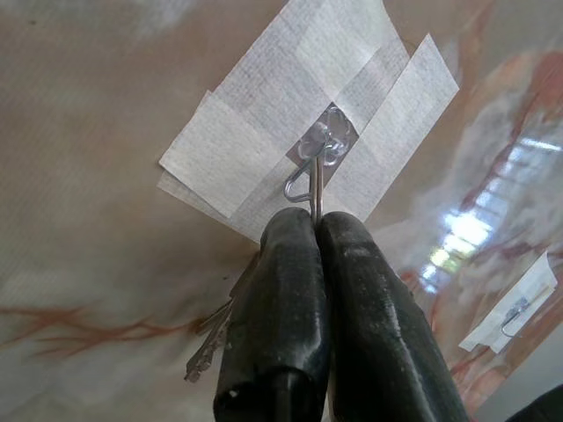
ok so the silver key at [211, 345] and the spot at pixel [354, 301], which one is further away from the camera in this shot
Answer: That would be the silver key at [211, 345].
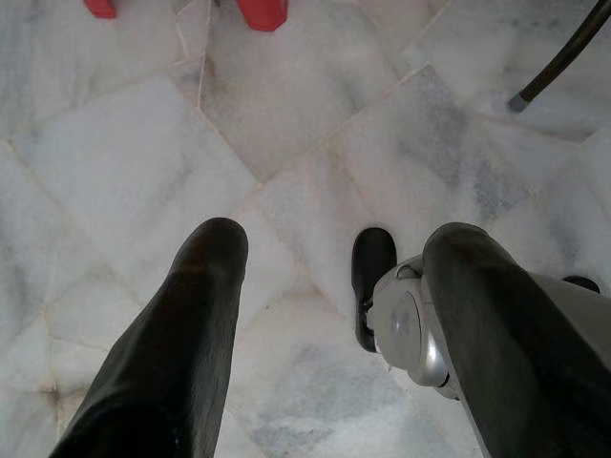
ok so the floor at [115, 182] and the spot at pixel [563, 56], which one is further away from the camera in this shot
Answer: That would be the floor at [115, 182].
